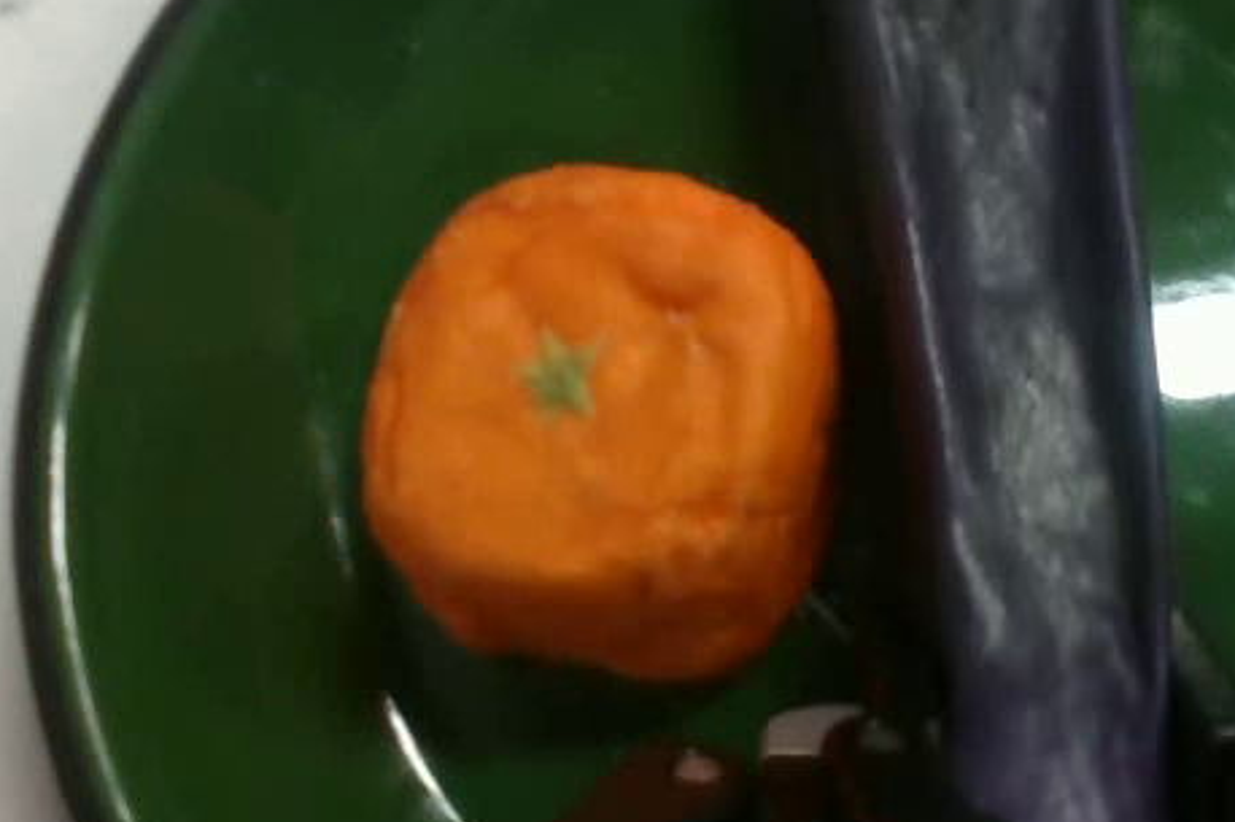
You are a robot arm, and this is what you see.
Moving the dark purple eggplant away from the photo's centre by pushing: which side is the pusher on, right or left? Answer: Left
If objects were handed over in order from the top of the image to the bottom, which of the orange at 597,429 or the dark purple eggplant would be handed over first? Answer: The dark purple eggplant
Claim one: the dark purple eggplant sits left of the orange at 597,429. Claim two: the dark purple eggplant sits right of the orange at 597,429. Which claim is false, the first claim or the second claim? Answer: The first claim
